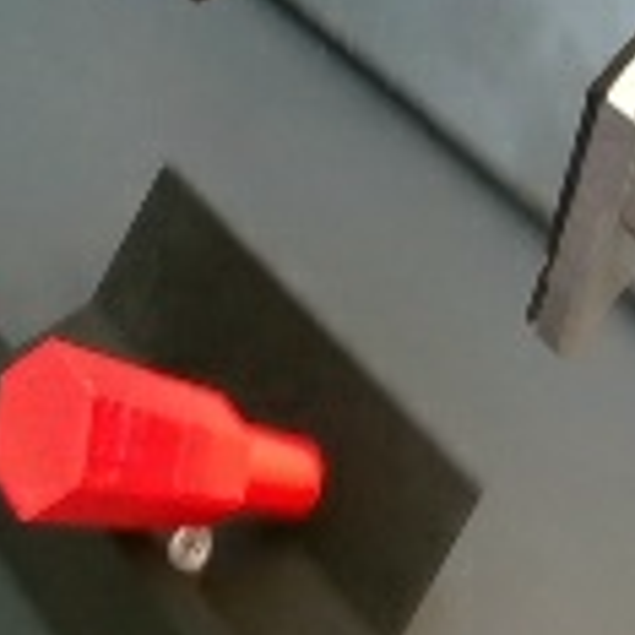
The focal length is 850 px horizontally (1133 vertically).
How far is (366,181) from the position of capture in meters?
0.346

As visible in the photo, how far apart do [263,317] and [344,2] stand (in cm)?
19.6

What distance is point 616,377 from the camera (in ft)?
1.028

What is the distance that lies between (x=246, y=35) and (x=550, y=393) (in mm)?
189

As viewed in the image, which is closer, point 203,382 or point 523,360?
point 203,382

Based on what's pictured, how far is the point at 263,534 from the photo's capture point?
0.750ft

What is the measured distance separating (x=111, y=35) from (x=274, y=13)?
8.4 cm

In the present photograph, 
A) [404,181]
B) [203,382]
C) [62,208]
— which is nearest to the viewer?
[203,382]

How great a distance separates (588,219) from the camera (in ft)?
0.356

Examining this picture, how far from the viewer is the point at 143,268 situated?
10.07 inches

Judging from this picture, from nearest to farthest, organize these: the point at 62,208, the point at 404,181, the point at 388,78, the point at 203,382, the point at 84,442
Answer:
the point at 84,442, the point at 203,382, the point at 62,208, the point at 404,181, the point at 388,78

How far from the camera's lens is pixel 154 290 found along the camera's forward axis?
0.832 ft

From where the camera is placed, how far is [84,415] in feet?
0.451

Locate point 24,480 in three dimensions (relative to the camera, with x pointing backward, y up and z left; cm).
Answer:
(-14.0, -2.0, 4.8)

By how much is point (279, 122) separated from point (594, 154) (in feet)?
0.861

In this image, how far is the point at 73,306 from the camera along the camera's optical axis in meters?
0.269

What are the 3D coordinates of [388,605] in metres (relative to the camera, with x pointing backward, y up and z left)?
(-0.218, -0.055, -0.018)

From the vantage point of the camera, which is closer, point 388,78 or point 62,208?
point 62,208

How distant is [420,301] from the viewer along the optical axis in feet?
1.020

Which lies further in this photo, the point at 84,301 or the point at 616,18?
the point at 616,18

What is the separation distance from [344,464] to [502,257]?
13.9 centimetres

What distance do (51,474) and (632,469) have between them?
212mm

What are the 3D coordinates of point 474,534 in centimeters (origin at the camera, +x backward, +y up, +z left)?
(-25.5, -4.8, -4.7)
